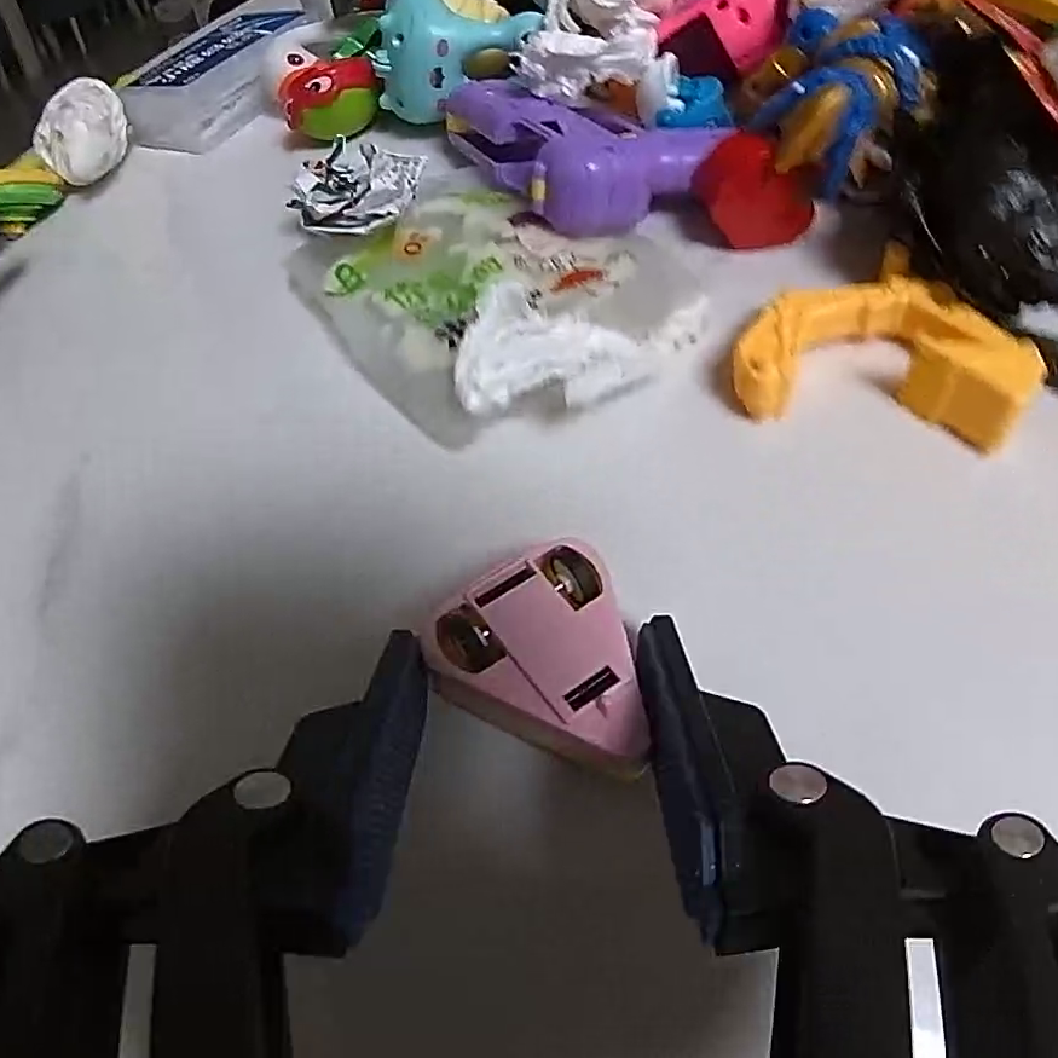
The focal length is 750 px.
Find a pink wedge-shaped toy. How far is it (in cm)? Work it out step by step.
Pixel: (544, 642)
Endpoints: (498, 564), (565, 757)
Span in pixels = sqrt((565 - 498)^2 + (757 - 564)^2) = 204 px
Actual span ≈ 3.5 cm
Distance from the camera = focal length * actual span / span in pixels = 750 * 3.5 / 204 = 12.9 cm
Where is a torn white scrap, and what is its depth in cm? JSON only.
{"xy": [565, 348], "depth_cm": 15.1}
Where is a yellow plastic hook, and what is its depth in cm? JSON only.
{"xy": [973, 381], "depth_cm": 13.7}
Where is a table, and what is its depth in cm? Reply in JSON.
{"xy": [45, 601], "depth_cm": 14.9}
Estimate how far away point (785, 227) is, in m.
0.18
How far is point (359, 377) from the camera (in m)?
0.18
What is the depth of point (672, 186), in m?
0.19
